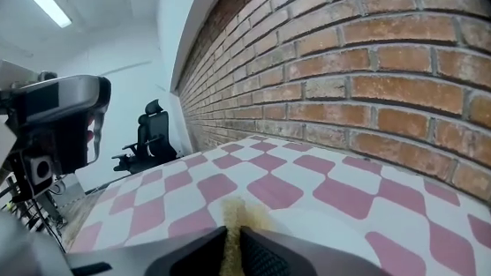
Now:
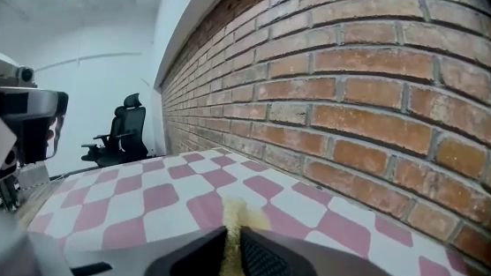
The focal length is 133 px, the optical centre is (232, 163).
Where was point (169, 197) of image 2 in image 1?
[225, 185]
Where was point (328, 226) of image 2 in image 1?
[386, 192]
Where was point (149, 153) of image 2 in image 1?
[178, 154]
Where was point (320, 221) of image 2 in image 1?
[379, 189]
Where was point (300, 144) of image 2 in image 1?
[343, 117]
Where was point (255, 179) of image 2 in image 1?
[304, 158]
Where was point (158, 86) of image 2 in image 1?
[174, 89]
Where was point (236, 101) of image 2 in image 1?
[265, 86]
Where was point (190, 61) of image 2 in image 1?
[204, 57]
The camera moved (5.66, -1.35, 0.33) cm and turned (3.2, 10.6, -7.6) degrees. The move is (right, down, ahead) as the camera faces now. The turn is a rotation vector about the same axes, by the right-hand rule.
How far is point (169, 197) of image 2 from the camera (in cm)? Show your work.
In image 1: (225, 185)
Lens distortion: too large to triangulate
Depth ≈ 23.6 cm
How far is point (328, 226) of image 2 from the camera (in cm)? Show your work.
In image 1: (386, 192)
Lens distortion: too large to triangulate
Depth ≈ 16.7 cm
